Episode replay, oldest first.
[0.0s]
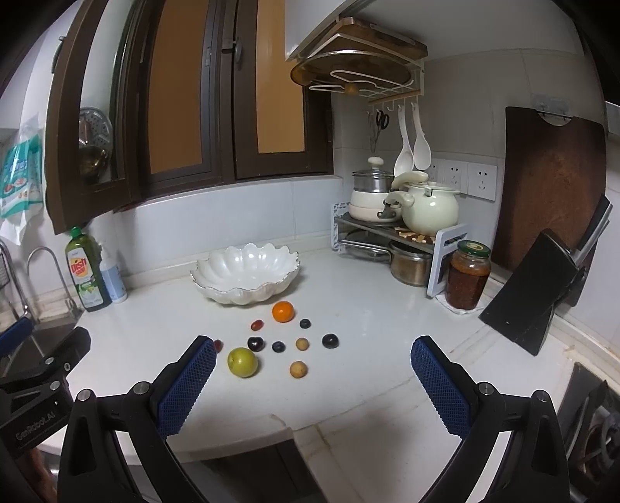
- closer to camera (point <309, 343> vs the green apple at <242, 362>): green apple at <242, 362>
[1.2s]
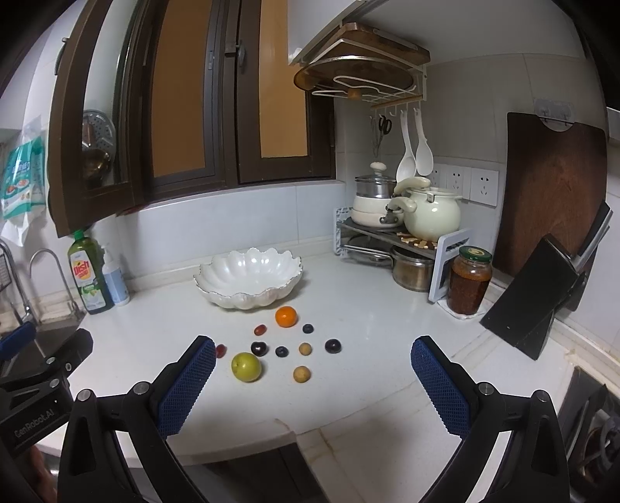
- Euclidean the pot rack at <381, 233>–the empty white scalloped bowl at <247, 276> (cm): 40.0
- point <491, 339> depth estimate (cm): 38.3
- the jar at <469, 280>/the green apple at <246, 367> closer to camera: green apple
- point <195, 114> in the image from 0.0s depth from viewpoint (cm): 63.9
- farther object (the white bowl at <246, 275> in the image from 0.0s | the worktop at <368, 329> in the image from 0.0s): white bowl
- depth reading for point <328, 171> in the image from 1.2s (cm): 83.8
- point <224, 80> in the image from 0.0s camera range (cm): 56.2
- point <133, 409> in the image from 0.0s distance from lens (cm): 5.0
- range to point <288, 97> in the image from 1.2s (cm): 68.7
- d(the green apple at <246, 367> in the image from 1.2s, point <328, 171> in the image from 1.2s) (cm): 73.4
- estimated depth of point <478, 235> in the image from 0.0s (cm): 52.7
